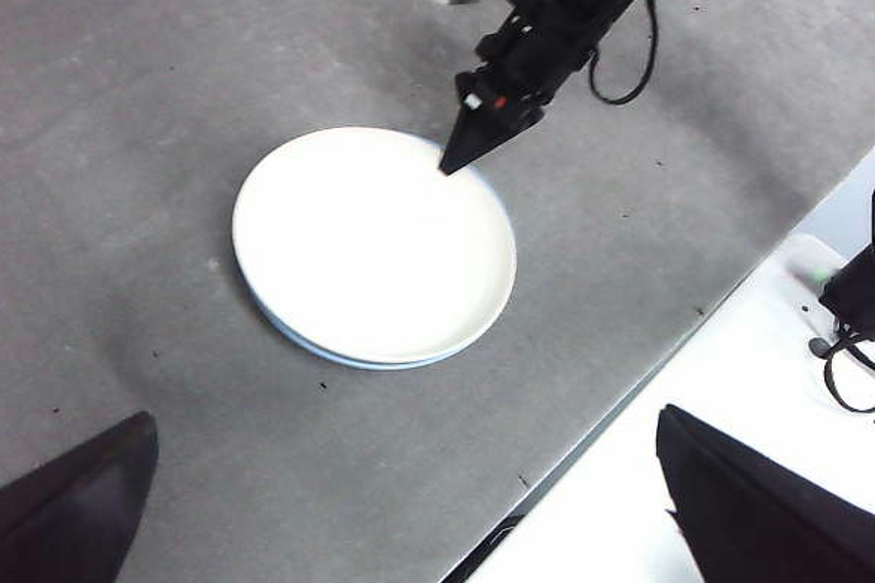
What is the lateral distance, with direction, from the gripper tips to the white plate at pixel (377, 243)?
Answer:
2.7 centimeters to the left
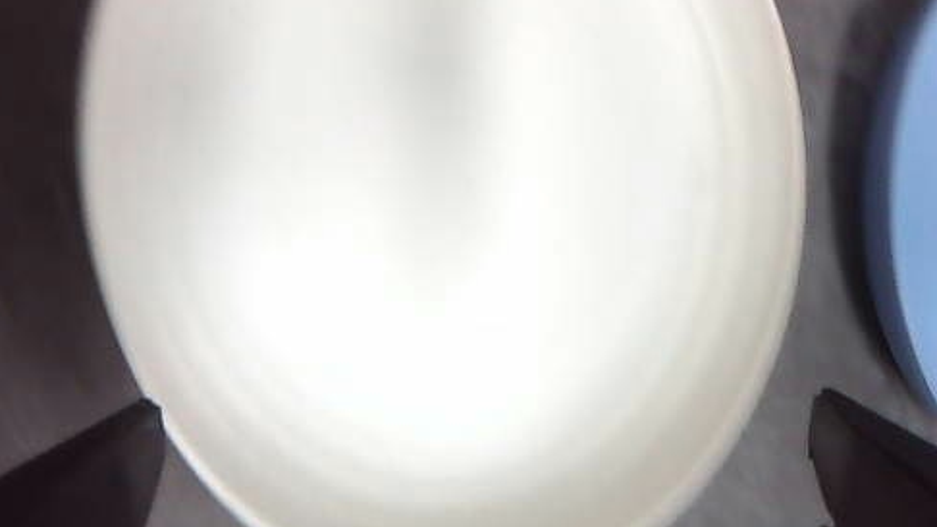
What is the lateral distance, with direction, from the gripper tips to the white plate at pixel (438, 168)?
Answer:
1.5 centimeters to the left
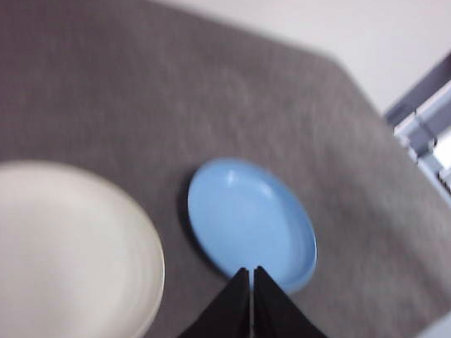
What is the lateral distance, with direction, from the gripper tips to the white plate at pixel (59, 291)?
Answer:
16.9 centimeters to the left
